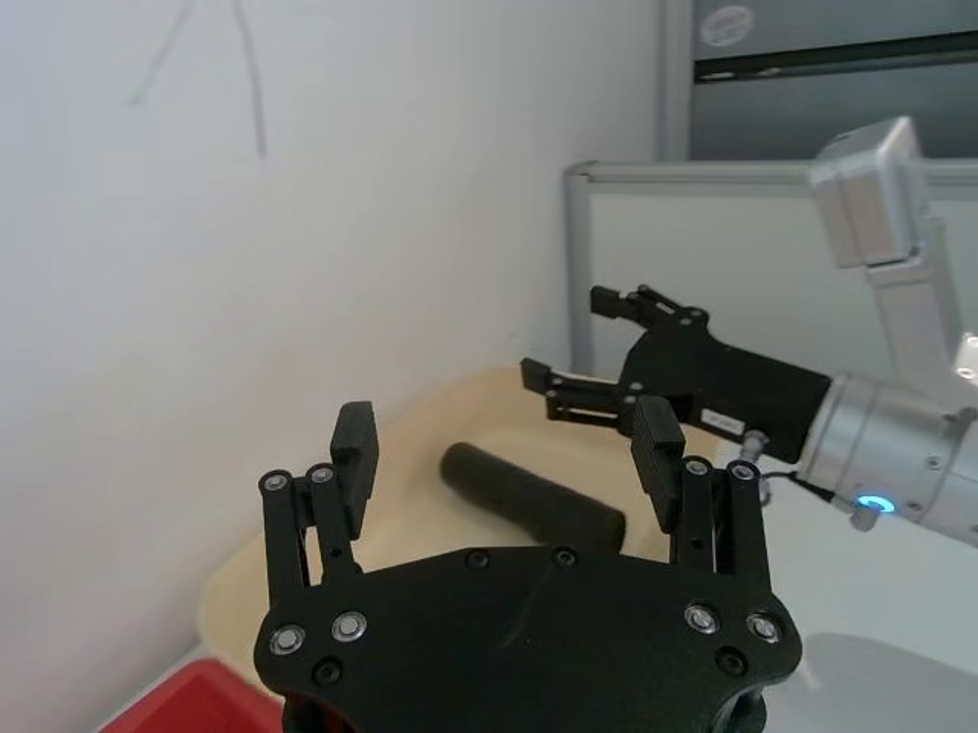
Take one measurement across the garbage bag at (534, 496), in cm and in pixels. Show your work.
True size ≈ 4.6 cm
Edge pixels: (520, 529), (542, 478)
Size in pixels = √((542 - 520)² + (529 - 478)²) = 56 px
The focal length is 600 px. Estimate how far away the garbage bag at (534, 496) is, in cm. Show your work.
Depth = focal length × true size / size in pixels = 600 × 4.6 / 56 = 49.3 cm
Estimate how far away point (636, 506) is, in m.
0.521
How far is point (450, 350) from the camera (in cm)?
59.1
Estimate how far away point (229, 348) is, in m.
0.393
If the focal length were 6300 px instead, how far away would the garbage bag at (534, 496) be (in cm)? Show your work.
Depth = focal length × true size / size in pixels = 6300 × 4.6 / 56 = 517.5 cm
